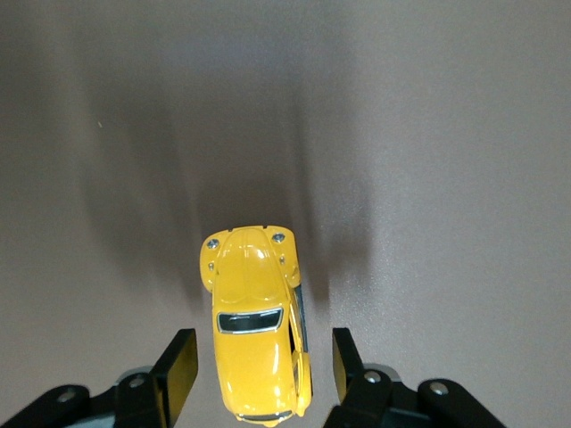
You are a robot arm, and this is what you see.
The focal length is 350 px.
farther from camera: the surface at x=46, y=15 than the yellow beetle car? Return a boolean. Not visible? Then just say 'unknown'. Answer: true
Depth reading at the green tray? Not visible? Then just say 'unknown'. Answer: unknown
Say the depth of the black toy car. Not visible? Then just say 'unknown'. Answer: unknown
